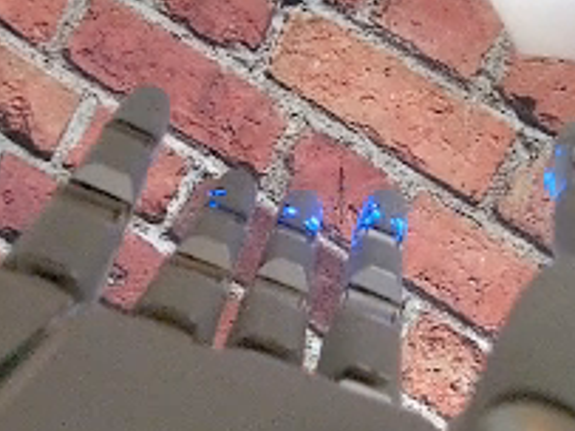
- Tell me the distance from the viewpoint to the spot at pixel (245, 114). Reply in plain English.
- Looks like 18.9 in.
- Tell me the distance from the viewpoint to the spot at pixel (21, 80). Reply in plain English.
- Looks like 19.8 in.
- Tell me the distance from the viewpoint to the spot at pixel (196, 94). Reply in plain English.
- Looks like 19.1 in.
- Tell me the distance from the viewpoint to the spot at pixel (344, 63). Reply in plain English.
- Looks like 18.2 in.
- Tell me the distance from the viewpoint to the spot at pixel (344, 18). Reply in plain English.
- Looks like 18.2 in.
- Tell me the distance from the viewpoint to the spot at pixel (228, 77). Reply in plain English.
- Looks like 18.9 in.
